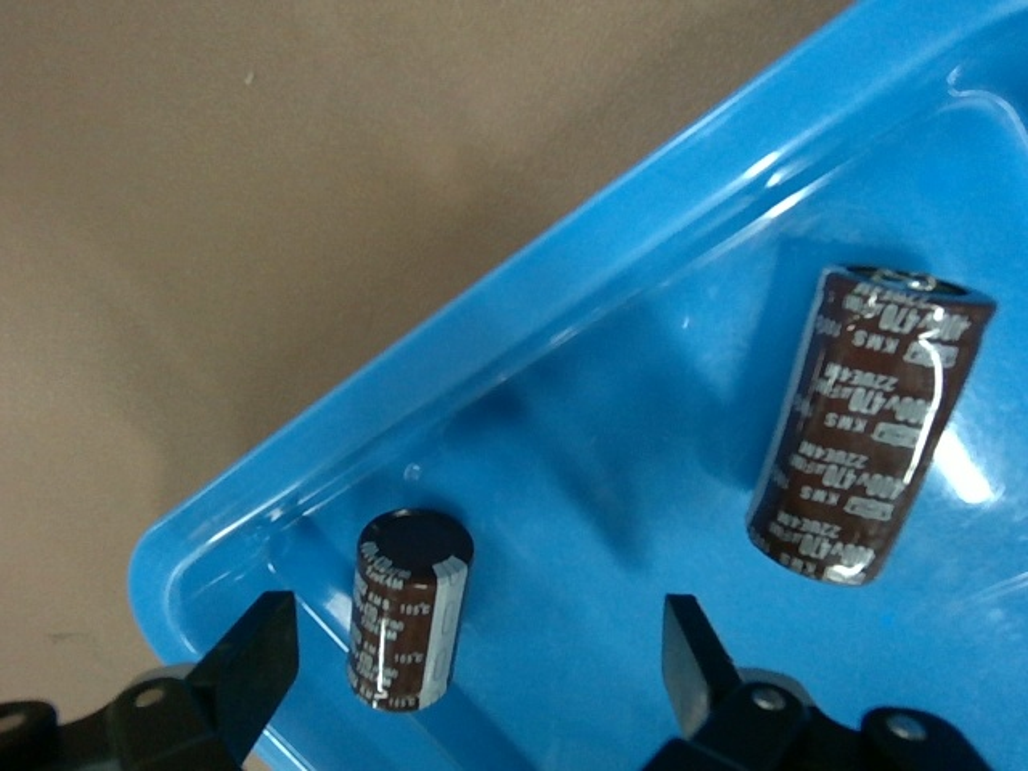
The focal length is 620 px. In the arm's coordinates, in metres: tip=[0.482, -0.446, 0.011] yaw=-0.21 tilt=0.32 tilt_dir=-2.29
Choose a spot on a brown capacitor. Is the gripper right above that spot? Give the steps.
Brown capacitor: pixel (893, 336)
Where the gripper would land: (492, 587)
Gap right in the image ≈ 0.081 m
Gap up in the image ≈ 0.086 m
Image right, in the arm's axes = (cos(yaw), sin(yaw)) = (cos(-0.21), sin(-0.21)) = (0.978, -0.208)
Image up, in the arm's axes = (-sin(yaw), cos(yaw)) = (0.208, 0.978)
Move = gap right × image right + gap up × image up = 0.081 × (0.978, -0.208) + 0.086 × (0.208, 0.978) = (0.097, 0.067) m
Goal = tip + move = (0.482, -0.446) + (0.097, 0.067) = (0.579, -0.379) m
Length of the move = √(0.097² + 0.067²) = 0.118 m
Lined up (within 0.02 m)? 0.118 ≥ 0.02, so no
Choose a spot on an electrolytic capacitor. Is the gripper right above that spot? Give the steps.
Electrolytic capacitor: pixel (415, 553)
Where the gripper would land: (492, 587)
Gap right in the image ≈ -0.014 m
Gap up in the image ≈ 0.025 m
Image right, in the arm's axes = (cos(yaw), sin(yaw)) = (cos(-0.21), sin(-0.21)) = (0.978, -0.208)
Image up, in the arm's axes = (-sin(yaw), cos(yaw)) = (0.208, 0.978)
Move = gap right × image right + gap up × image up = -0.014 × (0.978, -0.208) + 0.025 × (0.208, 0.978) = (-0.008, 0.027) m
Goal = tip + move = (0.482, -0.446) + (-0.008, 0.027) = (0.474, -0.419) m
Length of the move = √((-0.008)² + 0.027²) = 0.028 m
Lined up (within 0.02 m)? 0.028 ≥ 0.02, so no
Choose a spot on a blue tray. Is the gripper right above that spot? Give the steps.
Blue tray: pixel (583, 408)
Where the gripper would land: (492, 587)
Gap right in the image ≈ 0.026 m
Gap up in the image ≈ 0.058 m
Image right, in the arm's axes = (cos(yaw), sin(yaw)) = (cos(-0.21), sin(-0.21)) = (0.978, -0.208)
Image up, in the arm's axes = (-sin(yaw), cos(yaw)) = (0.208, 0.978)
Move = gap right × image right + gap up × image up = 0.026 × (0.978, -0.208) + 0.058 × (0.208, 0.978) = (0.037, 0.051) m
Goal = tip + move = (0.482, -0.446) + (0.037, 0.051) = (0.519, -0.395) m
Length of the move = √(0.037² + 0.051²) = 0.063 m
Lined up (within 0.02 m)? 0.063 ≥ 0.02, so no
